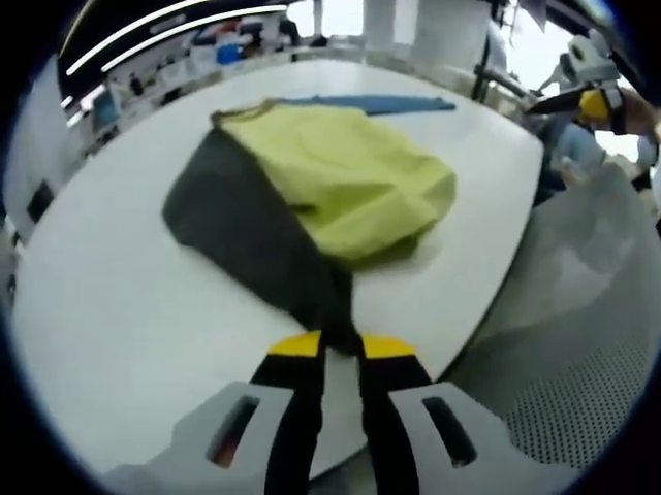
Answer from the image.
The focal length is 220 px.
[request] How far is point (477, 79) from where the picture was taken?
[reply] 24.2 in
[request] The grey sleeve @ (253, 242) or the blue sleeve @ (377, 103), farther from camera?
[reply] The blue sleeve
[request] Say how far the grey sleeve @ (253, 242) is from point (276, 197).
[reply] 1.9 in
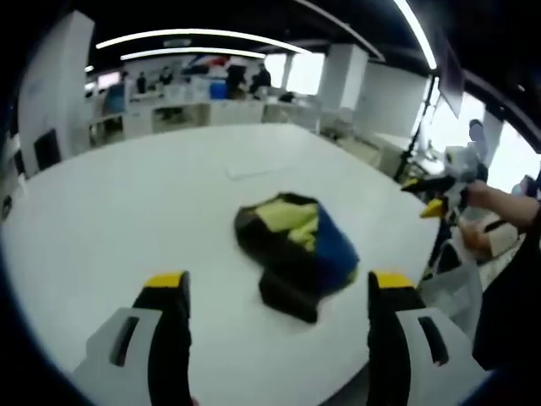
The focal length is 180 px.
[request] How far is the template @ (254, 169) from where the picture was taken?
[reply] 24.0 in
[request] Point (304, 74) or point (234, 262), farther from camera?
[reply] Point (304, 74)
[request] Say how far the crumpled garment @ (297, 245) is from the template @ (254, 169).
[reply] 14.4 in
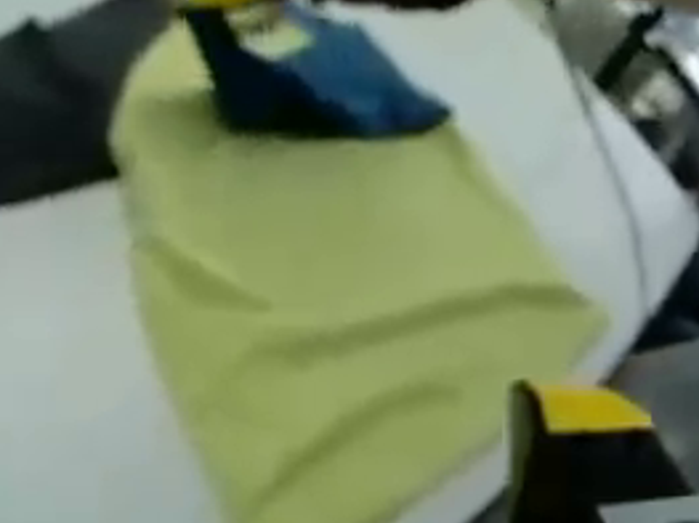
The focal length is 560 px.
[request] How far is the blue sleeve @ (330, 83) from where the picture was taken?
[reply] 18.3 in
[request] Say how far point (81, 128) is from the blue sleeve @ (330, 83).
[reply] 9.1 in
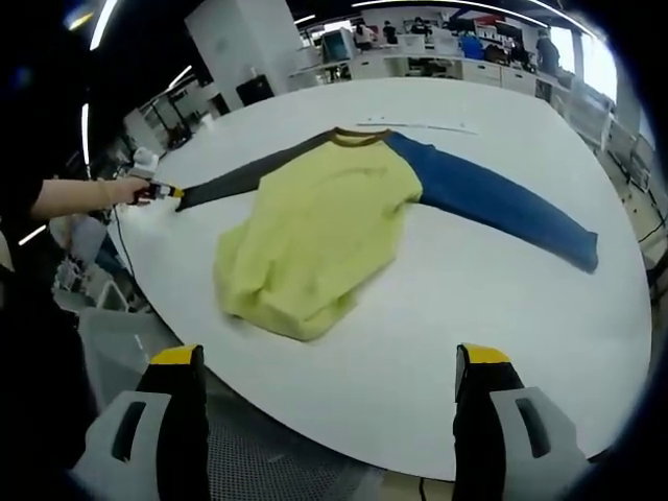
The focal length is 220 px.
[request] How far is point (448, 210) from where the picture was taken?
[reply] 10.1 in
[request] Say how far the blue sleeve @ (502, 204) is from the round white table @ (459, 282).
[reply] 5.7 in
